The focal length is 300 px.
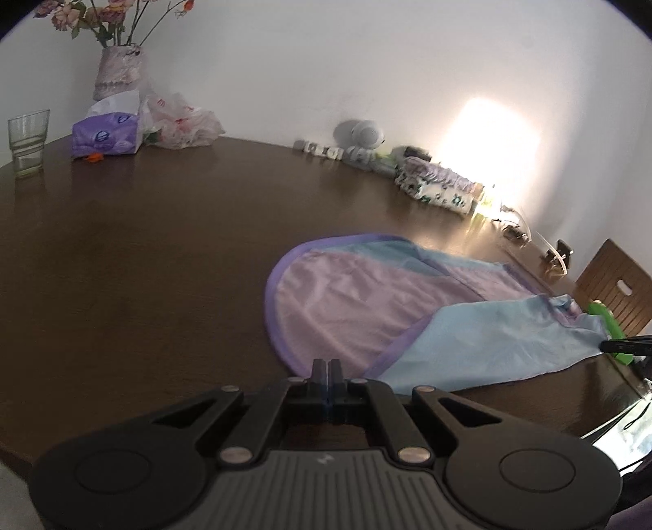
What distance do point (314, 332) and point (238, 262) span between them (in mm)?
99

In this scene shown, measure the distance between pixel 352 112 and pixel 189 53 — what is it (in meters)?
0.472

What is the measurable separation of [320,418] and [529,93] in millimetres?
1114

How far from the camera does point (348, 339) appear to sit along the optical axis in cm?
21.3

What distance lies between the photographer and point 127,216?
0.267m

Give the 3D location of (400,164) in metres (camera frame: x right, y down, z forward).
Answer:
(0.188, -0.329, 0.703)

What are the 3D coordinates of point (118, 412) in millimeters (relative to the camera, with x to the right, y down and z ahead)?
(-108, 61, 121)

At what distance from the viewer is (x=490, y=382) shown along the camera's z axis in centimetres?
21.6

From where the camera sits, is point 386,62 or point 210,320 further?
point 386,62

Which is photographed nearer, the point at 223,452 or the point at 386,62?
the point at 223,452

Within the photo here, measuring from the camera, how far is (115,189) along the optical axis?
30.8 centimetres

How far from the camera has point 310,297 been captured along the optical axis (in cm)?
24.1

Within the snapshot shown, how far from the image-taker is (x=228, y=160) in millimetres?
500

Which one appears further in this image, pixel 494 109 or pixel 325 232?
pixel 494 109

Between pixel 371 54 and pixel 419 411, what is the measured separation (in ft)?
2.762

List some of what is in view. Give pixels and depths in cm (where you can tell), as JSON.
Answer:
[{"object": "drinking glass", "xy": [27, 141]}, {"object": "dark wooden table", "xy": [143, 253], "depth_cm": 22.8}, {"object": "purple tissue pack", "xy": [107, 135], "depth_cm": 37.0}]

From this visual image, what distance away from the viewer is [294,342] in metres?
0.197

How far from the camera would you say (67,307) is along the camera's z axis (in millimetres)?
156
